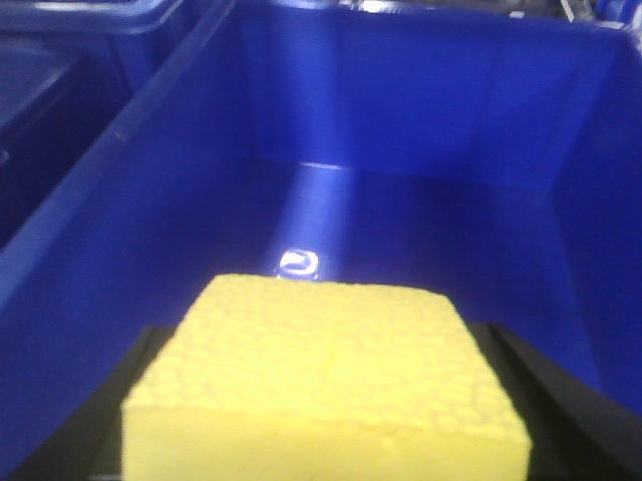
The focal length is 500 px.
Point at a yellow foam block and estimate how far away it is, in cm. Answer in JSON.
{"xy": [284, 380], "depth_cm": 7.8}
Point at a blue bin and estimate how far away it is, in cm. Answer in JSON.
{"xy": [451, 152], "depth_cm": 50.4}
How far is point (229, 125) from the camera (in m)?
0.448
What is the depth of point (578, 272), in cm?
41.8
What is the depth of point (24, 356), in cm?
21.5
